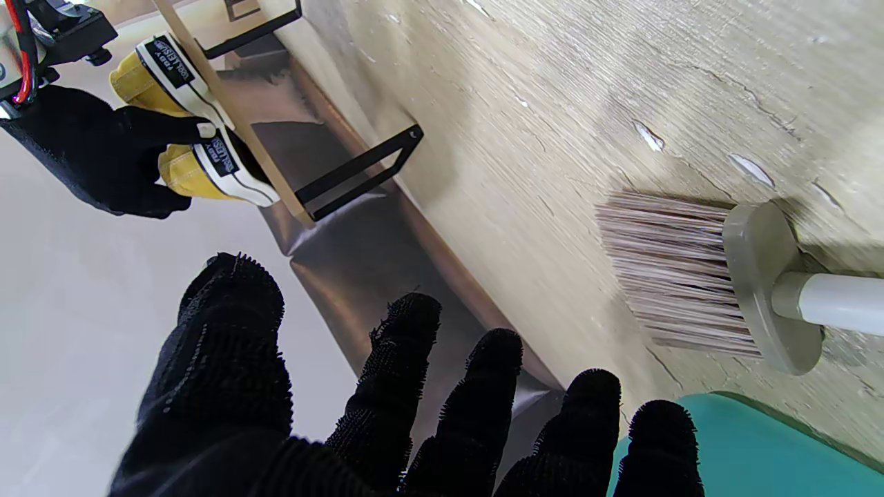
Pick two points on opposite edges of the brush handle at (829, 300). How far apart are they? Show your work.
True span ~ 1.7 cm
Edges: (826, 325), (833, 275)
Span in the image = sqrt((833 - 826)**2 + (325 - 275)**2) = 50 px
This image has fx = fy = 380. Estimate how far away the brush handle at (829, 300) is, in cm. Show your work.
Distance from the camera = focal length * true span / span in the image = 380 * 1.7 / 50 = 12.9 cm
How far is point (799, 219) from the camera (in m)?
0.135
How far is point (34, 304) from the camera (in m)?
0.545
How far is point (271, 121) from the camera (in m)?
0.703
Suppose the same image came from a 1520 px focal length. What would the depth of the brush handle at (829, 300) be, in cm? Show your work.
Distance from the camera = focal length * true span / span in the image = 1520 * 1.7 / 50 = 51.7 cm
